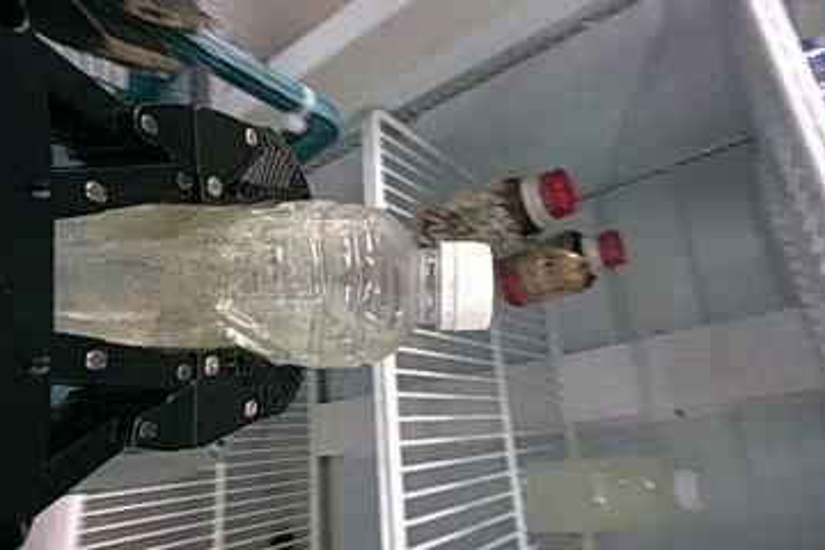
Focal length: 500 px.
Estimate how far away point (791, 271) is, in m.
0.520
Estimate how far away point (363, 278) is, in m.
0.150
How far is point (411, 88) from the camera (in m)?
0.416
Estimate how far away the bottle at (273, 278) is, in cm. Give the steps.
Actual span ≈ 4.6 cm
Endpoints: (273, 207), (273, 360)
Span in the image = 360 - 207 = 153 px
Distance from the camera = focal length · actual span / span in the image = 500 · 4.6 / 153 = 15.0 cm
